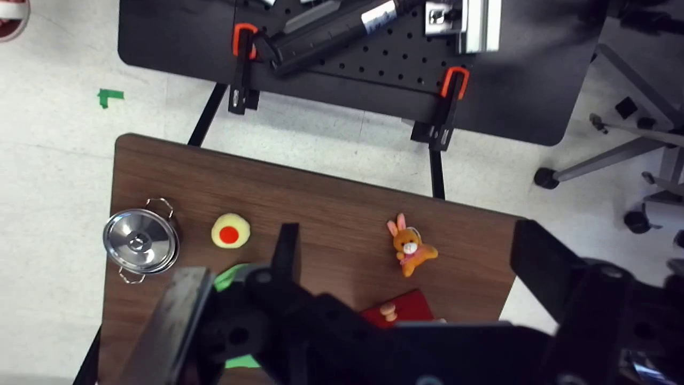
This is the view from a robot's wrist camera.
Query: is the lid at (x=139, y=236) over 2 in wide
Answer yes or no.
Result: Yes
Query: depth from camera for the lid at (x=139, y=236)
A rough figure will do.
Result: 53 cm
